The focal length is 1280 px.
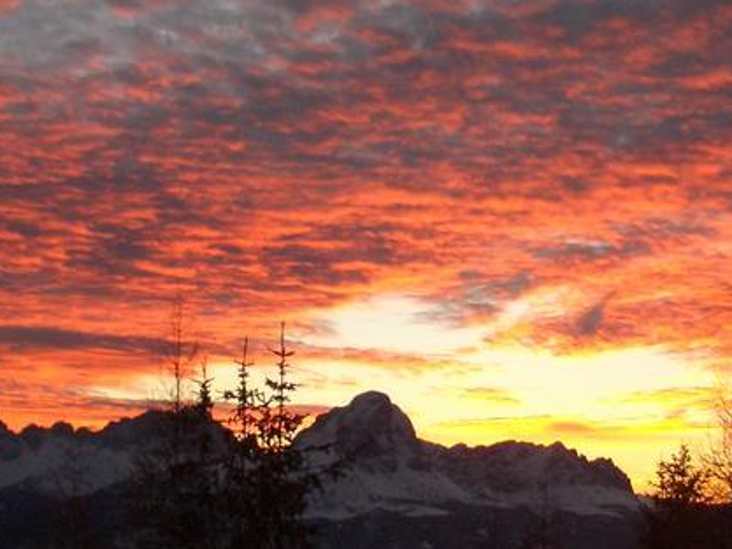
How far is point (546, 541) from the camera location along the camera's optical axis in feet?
118

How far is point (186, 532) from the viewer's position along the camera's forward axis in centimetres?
1910

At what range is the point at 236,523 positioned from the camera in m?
19.2

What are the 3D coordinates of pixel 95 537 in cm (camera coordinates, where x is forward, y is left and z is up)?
(3886, 781, -768)

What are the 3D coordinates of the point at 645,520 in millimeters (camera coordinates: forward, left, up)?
(32796, -7229, -6387)

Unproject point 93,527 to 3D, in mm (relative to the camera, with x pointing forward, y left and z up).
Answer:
(39989, 8090, -7585)

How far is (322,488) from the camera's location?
62.1 ft

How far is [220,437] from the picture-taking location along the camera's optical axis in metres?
21.2

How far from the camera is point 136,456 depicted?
24.0 metres

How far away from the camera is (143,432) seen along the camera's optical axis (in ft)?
76.3

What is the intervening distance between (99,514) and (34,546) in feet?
16.8

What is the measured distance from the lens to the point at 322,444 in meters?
19.8

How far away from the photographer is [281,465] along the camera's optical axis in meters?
19.5
